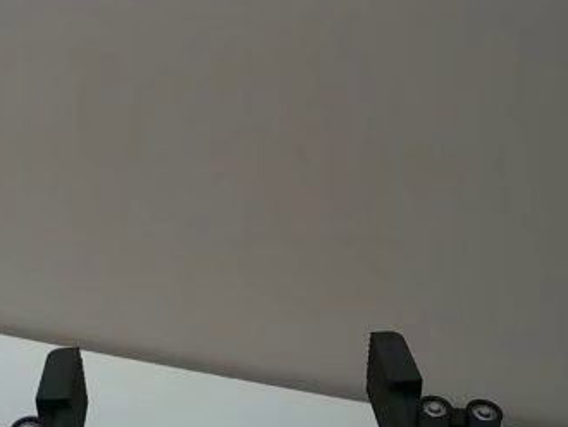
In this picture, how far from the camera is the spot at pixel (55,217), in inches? 17.6 in.
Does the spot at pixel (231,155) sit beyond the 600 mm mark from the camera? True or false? False.
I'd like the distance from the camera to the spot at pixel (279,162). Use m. 0.400 m.
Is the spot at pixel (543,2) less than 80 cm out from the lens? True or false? True.
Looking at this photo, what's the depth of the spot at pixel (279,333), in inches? 17.9 in.
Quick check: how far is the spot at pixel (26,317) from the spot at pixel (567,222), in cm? 36.8 cm.
